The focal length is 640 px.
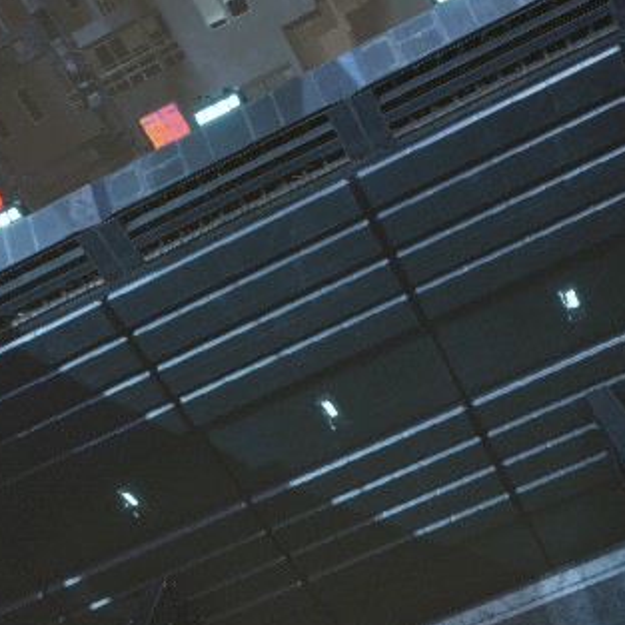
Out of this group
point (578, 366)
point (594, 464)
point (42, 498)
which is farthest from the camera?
point (42, 498)

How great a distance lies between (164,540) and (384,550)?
5.54 metres

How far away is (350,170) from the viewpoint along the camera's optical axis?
13448 millimetres

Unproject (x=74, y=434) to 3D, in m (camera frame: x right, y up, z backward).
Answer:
(-5.30, -2.80, -15.95)

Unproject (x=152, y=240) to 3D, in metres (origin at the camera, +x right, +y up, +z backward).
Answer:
(-3.28, 1.55, -14.47)

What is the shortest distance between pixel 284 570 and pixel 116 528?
4325mm

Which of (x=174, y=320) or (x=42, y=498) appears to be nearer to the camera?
(x=174, y=320)

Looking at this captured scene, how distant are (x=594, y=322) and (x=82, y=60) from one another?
1932 centimetres

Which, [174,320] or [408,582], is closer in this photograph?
[174,320]

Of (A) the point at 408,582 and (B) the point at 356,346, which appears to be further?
(A) the point at 408,582

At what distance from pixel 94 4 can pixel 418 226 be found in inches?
742

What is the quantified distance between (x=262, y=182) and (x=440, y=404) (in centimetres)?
654

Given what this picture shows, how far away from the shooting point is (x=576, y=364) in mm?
14120

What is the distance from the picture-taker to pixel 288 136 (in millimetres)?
13492

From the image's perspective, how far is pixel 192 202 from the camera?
46.8 ft

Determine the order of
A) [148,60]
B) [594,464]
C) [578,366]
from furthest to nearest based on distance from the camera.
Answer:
[148,60] → [594,464] → [578,366]

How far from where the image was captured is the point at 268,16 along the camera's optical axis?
2376cm

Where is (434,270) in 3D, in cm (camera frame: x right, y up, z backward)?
(271, 92, -1362)

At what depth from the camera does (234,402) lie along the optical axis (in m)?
15.3

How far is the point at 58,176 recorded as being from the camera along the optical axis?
26.8 m

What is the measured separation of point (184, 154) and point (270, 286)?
3.29 m

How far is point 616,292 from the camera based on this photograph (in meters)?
13.6

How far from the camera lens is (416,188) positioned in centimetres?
1306
